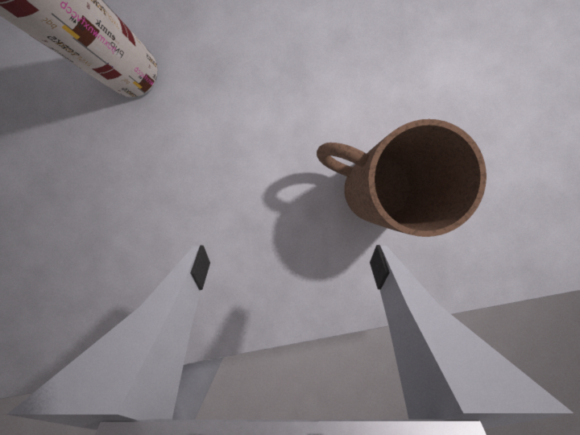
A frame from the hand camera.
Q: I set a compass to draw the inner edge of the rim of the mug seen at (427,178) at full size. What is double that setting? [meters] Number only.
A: 0.069
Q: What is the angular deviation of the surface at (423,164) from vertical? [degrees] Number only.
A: 3
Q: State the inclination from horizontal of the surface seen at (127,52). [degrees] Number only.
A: 90
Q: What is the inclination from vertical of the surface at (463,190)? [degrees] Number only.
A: 1
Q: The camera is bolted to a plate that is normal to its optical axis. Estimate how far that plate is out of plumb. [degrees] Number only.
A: 88
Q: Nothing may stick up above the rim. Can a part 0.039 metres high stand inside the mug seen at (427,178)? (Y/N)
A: Y.
